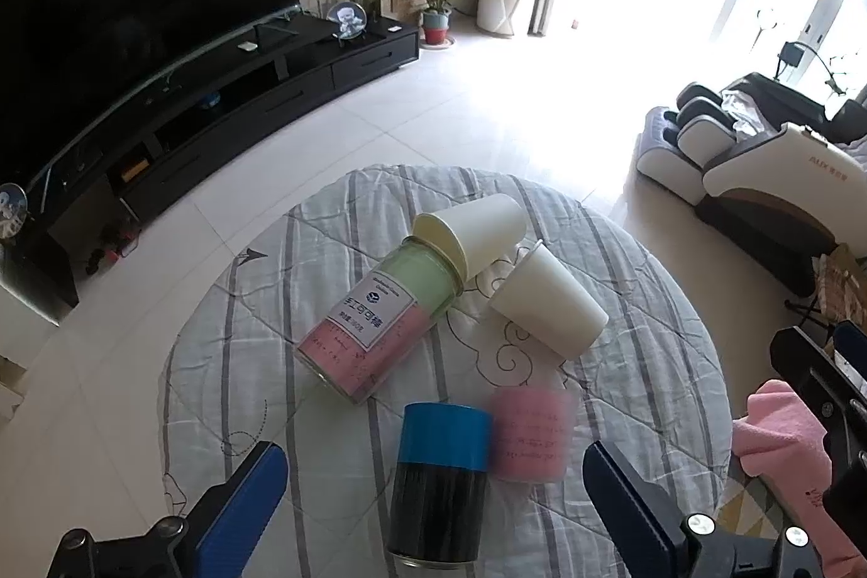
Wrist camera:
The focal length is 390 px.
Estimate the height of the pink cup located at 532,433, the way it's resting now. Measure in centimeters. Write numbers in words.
Six centimetres
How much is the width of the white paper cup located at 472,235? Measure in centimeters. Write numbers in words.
Six centimetres
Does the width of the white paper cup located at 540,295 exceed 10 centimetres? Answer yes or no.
No
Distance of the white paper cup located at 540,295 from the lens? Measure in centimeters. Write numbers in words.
Thirty centimetres
